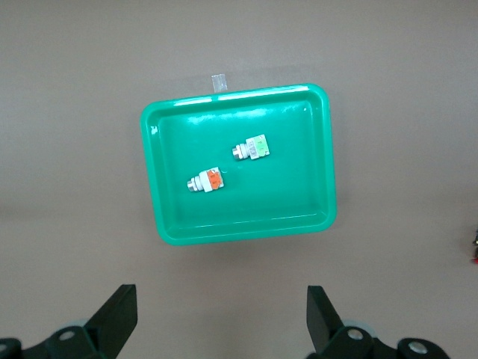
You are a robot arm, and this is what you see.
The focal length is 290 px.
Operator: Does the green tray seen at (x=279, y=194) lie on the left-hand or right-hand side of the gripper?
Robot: Right
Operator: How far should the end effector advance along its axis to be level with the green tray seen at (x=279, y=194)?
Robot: 39cm
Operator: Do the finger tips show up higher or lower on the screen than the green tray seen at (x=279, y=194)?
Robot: Lower
